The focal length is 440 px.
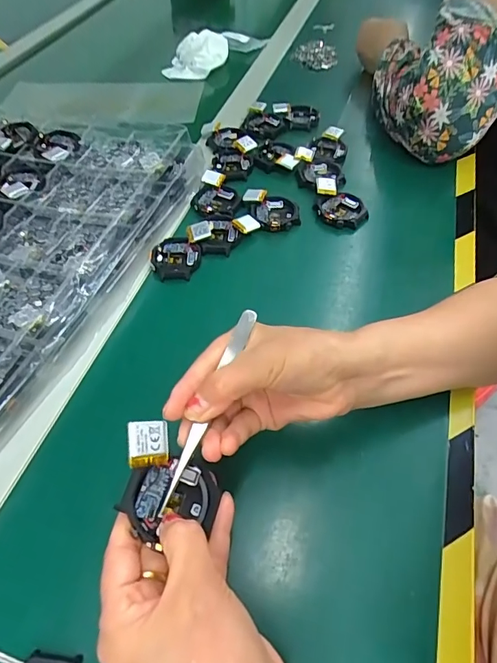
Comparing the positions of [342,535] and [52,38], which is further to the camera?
[52,38]

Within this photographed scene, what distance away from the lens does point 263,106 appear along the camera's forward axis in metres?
0.581

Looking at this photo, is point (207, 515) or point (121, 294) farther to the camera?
point (121, 294)

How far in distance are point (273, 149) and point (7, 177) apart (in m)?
0.299

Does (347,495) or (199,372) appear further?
(347,495)

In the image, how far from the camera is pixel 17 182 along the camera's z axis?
17.79 inches

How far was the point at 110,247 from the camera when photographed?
40.0 centimetres

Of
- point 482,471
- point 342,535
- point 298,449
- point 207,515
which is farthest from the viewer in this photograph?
point 482,471

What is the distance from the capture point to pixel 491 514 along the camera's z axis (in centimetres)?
46.0

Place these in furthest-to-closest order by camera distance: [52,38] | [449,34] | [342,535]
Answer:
[52,38]
[449,34]
[342,535]

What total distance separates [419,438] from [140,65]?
53.29 inches

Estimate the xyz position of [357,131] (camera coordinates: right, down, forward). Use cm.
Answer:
(17.7, -32.4, 70.9)

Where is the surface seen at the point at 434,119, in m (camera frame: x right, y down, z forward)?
(0.203, -0.233, 0.479)

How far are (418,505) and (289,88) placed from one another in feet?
2.039

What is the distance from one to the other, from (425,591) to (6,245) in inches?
17.19

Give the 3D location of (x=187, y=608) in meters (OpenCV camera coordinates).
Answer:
(-0.026, 0.117, 0.184)

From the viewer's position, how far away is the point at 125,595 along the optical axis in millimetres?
198

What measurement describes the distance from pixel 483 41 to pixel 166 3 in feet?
2.808

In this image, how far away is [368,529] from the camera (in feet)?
0.984

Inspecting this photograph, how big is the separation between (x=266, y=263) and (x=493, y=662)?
387 millimetres

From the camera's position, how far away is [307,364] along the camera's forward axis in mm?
251

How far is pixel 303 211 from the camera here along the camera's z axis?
47.3cm

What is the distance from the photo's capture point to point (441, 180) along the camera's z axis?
0.532m
